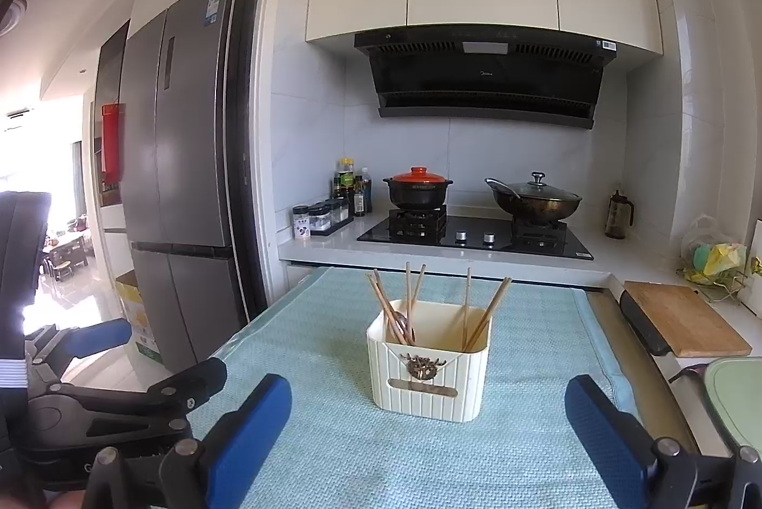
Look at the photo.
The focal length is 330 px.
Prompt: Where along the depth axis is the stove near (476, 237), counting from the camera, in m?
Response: 1.106 m

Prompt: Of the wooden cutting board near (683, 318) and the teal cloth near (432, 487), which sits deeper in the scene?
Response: The wooden cutting board

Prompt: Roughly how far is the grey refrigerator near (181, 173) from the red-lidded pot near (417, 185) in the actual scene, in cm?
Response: 88.8 cm

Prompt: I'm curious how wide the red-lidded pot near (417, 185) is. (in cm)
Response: 20.3 cm

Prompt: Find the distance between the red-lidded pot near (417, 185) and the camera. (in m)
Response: 1.096 m

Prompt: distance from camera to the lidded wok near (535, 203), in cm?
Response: 98.4 cm

